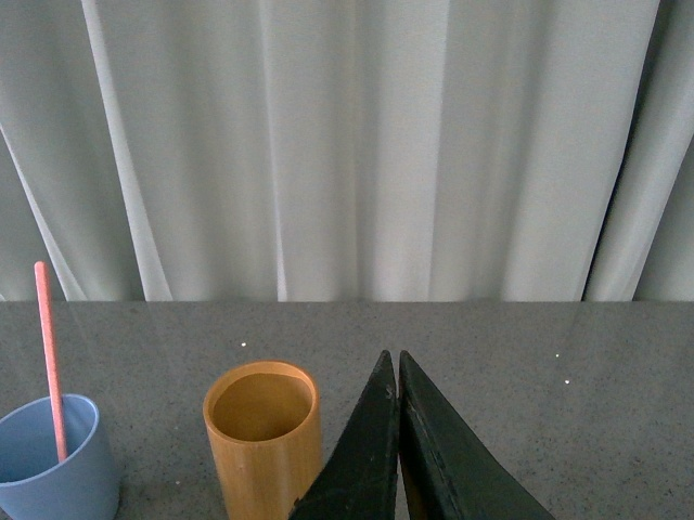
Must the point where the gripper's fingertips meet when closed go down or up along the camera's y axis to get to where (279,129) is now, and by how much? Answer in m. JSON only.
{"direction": "up", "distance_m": 0.183}

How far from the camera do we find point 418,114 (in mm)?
509

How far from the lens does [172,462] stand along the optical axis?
16.23 inches

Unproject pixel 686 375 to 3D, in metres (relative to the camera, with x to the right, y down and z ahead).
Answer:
(0.400, 0.130, 0.502)

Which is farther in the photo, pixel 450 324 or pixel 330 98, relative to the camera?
pixel 450 324

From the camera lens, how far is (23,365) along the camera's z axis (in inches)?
21.17

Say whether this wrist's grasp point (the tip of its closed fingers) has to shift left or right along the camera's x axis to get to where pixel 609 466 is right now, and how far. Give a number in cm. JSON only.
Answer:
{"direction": "right", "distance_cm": 23.9}

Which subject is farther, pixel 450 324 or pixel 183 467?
pixel 450 324

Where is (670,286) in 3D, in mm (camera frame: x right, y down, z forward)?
(485, 32, 639)

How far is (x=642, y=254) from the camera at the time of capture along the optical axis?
1.982 ft

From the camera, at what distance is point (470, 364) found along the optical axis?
20.69 inches

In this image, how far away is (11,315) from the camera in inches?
24.88

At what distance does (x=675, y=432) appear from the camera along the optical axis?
0.432m

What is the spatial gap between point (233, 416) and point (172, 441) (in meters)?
0.143

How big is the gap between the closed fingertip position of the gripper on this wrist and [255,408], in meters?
0.279

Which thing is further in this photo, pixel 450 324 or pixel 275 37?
pixel 450 324

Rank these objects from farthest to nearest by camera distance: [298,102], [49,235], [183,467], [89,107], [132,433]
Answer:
[49,235]
[89,107]
[298,102]
[132,433]
[183,467]

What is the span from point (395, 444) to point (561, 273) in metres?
0.634

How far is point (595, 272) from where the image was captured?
641mm

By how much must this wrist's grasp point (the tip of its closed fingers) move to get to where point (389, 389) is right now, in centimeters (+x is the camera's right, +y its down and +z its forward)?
(0.0, 0.2, -1.7)

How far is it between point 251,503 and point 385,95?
0.441 m

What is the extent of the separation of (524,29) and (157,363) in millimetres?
585

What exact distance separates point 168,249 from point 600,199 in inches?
23.34

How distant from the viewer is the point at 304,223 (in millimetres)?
582

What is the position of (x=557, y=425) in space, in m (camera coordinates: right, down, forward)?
(0.218, 0.165, 0.442)

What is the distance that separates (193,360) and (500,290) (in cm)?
45.4

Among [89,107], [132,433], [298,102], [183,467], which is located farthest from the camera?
[89,107]
